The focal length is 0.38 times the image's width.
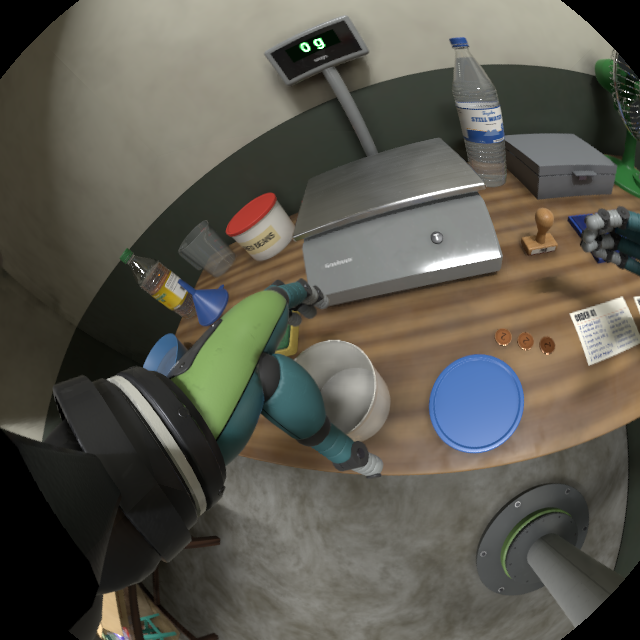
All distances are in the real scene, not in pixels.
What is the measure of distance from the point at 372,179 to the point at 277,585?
176.6 centimetres

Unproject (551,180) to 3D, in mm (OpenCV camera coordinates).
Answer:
(436, -262, 246)

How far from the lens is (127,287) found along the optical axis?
1.05 m

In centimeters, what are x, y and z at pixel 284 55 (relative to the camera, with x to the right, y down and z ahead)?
(-6.7, -49.7, 25.2)

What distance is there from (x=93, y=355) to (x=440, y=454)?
3289 mm

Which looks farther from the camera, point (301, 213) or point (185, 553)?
point (185, 553)

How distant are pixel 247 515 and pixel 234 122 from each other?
1.76 m

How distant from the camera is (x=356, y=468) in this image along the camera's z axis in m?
0.13

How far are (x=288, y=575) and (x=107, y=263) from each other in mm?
1888

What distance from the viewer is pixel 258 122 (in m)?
0.42

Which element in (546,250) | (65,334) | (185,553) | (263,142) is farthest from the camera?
(65,334)

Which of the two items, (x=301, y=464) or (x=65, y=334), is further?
(x=65, y=334)

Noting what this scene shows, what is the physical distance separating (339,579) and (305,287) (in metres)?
1.35

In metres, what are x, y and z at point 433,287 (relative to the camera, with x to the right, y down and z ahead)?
(0.168, -0.048, 0.329)

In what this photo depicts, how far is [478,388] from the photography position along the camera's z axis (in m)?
0.23

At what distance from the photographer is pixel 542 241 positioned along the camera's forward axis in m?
0.24

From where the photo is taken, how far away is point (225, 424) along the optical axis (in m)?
0.07

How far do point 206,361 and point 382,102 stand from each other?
59.0cm

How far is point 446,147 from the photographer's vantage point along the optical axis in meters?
0.33

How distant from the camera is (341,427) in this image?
11.36 inches

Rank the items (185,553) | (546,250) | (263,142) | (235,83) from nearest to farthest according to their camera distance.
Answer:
(546,250)
(235,83)
(263,142)
(185,553)

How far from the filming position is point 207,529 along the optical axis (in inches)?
42.31

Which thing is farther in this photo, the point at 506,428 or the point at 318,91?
the point at 318,91
